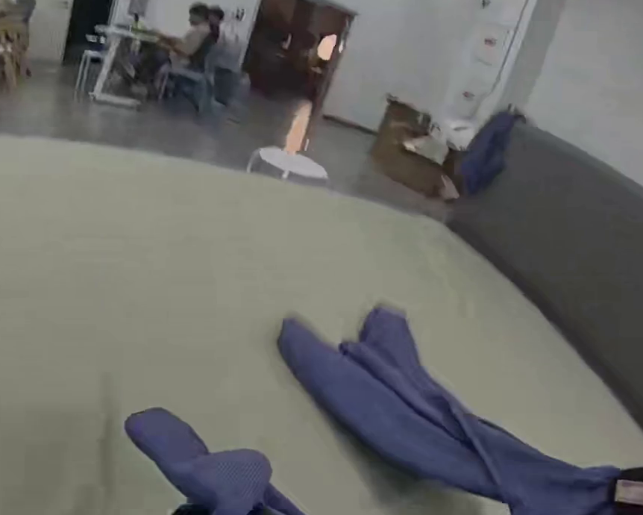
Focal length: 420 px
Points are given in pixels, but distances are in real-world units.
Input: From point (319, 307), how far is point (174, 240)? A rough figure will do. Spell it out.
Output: Two hundred ninety-three millimetres.
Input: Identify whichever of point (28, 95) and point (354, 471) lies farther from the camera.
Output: Point (28, 95).
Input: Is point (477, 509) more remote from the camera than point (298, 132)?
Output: Nope.
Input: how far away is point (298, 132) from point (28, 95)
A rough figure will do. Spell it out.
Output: Three thousand three hundred twenty-one millimetres.
